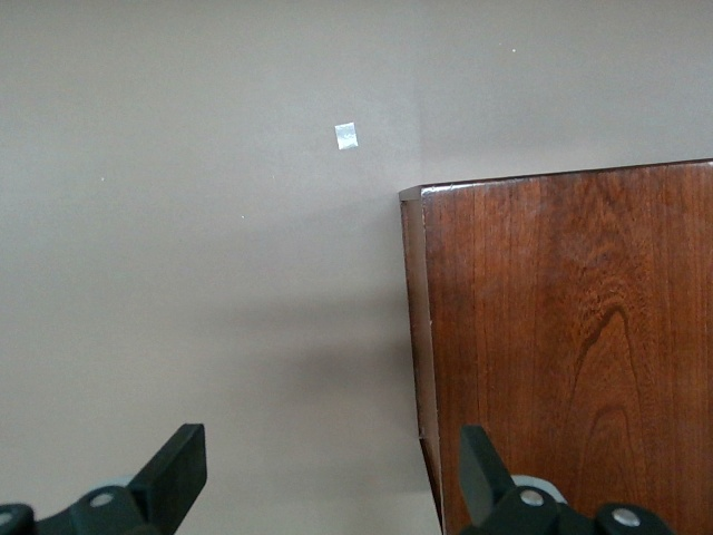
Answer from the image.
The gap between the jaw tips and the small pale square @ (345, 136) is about 43.5 centimeters.
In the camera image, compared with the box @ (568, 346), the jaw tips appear lower.
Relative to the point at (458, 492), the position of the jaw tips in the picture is higher.
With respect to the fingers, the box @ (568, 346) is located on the right.
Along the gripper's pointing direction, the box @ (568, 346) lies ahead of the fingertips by 19.5 centimeters.
